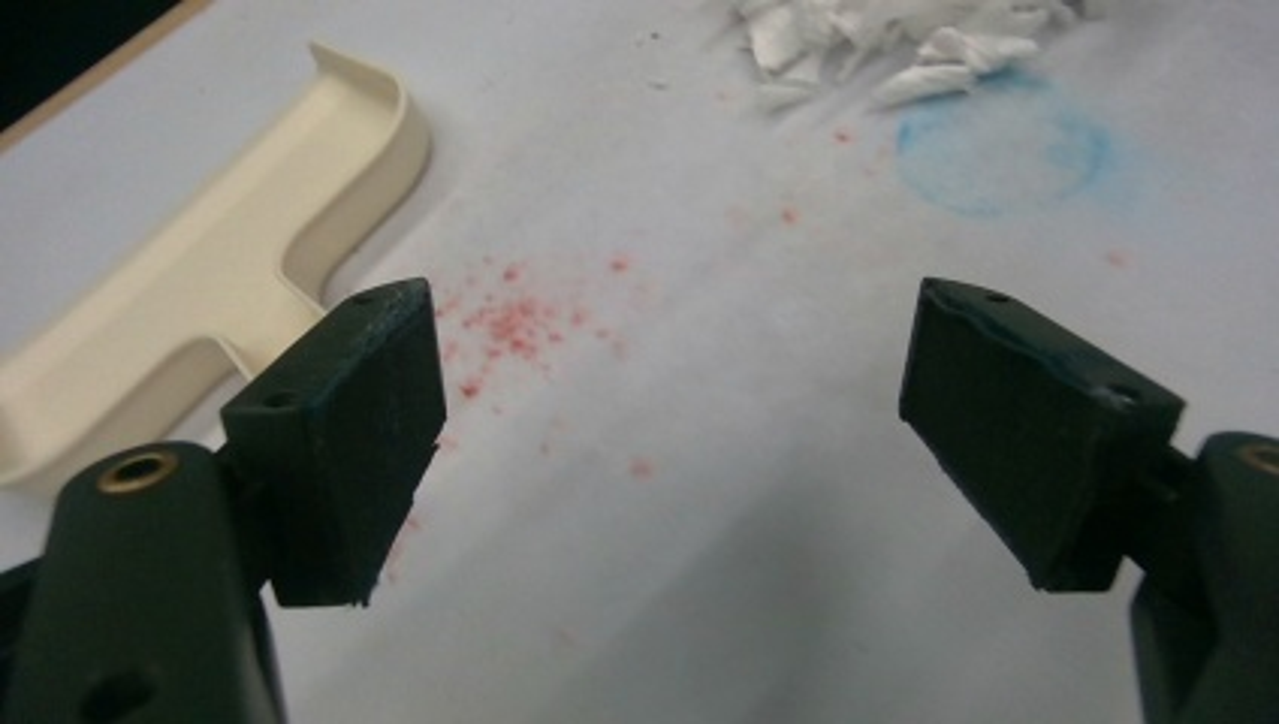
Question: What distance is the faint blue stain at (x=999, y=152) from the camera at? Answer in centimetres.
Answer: Roughly 15.9 centimetres.

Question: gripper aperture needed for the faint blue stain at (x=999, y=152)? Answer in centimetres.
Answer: Best guess: 4.4 centimetres.

